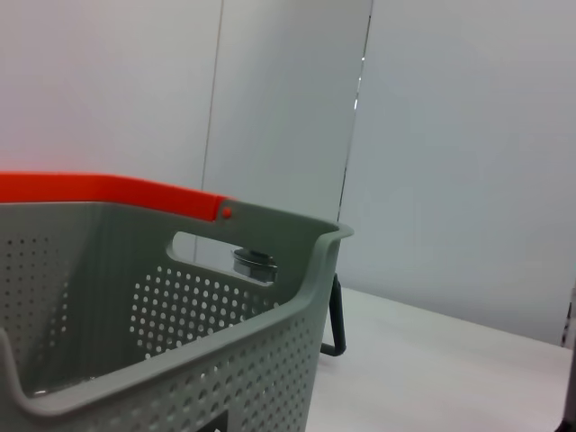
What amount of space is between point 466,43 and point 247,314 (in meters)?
0.644

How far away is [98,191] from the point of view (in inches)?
19.27

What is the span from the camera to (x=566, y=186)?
2.752 feet

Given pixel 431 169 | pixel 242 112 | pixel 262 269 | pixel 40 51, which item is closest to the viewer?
pixel 40 51

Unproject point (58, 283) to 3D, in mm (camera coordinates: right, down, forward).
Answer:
(-192, 54, 473)

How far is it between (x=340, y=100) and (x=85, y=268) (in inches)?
22.27

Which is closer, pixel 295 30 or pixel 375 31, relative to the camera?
pixel 295 30

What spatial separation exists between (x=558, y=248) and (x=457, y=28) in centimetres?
38.0

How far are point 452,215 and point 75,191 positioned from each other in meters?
0.636

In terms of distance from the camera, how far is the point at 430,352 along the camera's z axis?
70.8 centimetres

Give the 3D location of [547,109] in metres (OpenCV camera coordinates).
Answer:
(0.402, -0.168, 0.839)

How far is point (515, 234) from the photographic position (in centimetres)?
87.6

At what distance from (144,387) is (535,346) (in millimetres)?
714

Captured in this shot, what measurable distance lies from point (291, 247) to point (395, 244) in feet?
1.867

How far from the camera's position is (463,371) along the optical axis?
0.662 metres

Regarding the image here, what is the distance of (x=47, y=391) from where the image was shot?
1.573 ft

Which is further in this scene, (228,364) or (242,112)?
(242,112)

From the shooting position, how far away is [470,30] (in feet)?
2.864

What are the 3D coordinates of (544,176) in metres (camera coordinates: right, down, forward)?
(0.403, -0.066, 0.850)

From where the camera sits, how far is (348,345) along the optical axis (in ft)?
2.280

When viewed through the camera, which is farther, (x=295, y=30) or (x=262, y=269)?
(x=295, y=30)

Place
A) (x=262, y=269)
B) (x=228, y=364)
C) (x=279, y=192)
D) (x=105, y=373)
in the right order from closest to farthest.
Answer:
(x=228, y=364) → (x=105, y=373) → (x=262, y=269) → (x=279, y=192)

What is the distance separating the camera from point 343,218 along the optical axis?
995 millimetres
